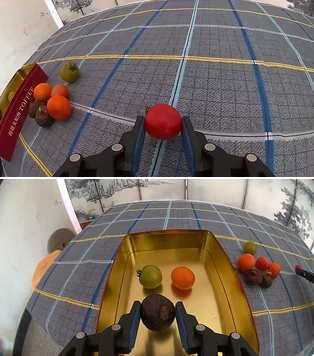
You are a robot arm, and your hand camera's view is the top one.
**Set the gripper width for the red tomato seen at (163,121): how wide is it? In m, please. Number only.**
0.030

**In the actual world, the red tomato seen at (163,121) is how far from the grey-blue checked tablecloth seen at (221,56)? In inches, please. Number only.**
5.5

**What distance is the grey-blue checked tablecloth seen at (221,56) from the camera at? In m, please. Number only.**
0.191

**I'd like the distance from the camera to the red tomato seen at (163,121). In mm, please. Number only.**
104

